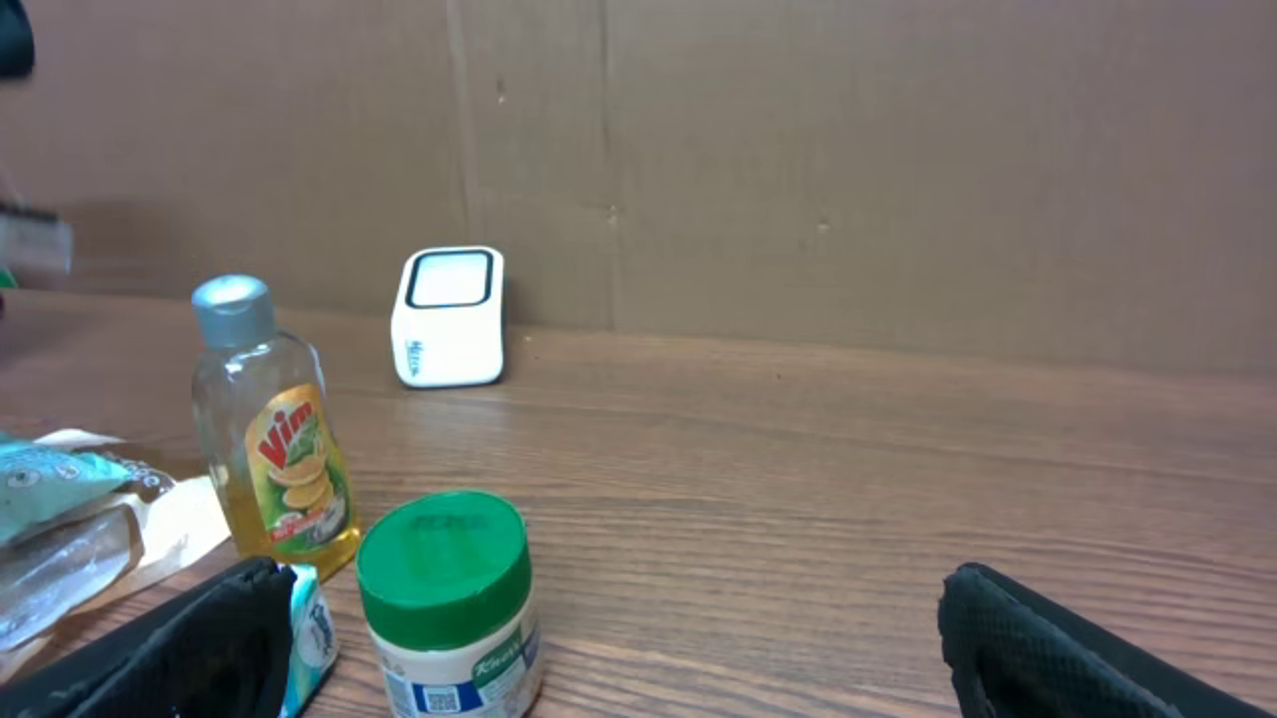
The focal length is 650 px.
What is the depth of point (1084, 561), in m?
0.351
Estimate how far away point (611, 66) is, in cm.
55.5
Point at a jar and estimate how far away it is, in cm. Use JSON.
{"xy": [445, 561], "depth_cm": 24.5}
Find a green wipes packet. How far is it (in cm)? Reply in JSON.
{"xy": [312, 657], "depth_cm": 28.1}
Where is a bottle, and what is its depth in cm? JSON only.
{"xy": [276, 465], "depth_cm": 31.1}
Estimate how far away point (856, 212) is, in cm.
55.7
